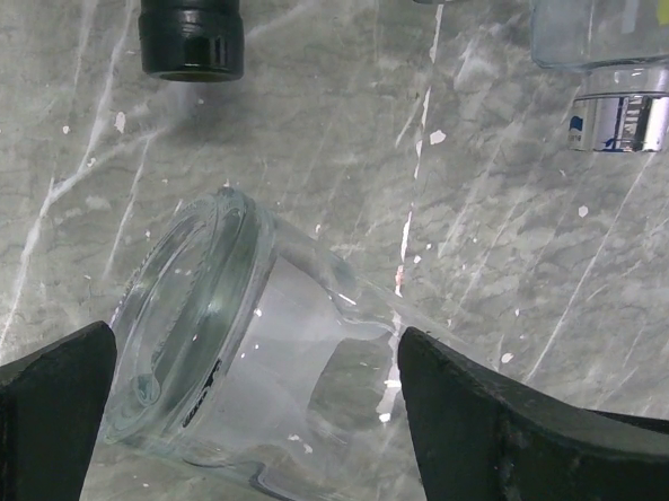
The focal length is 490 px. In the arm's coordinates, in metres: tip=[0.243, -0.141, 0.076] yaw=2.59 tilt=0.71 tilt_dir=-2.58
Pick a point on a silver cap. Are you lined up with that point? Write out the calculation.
Silver cap: at (616, 123)
Going straight down, the gripper lands at: (207, 277)
Gap right in the picture ≈ 0.153 m
Gap up in the picture ≈ 0.064 m
Picture right, in the arm's axes = (cos(yaw), sin(yaw)) = (cos(2.59), sin(2.59)) = (-0.852, 0.524)
Picture up, in the arm's axes = (-sin(yaw), cos(yaw)) = (-0.524, -0.852)
Move = gap right × picture right + gap up × picture up = 0.153 × (-0.852, 0.524) + 0.064 × (-0.524, -0.852) = (-0.164, 0.026) m
Target = tip + move = (0.243, -0.141) + (-0.164, 0.026) = (0.079, -0.115) m
Distance to move = √((-0.164)² + 0.026²) = 0.166 m
Lined up (within 0.02 m)? 0.166 ≥ 0.02, so no
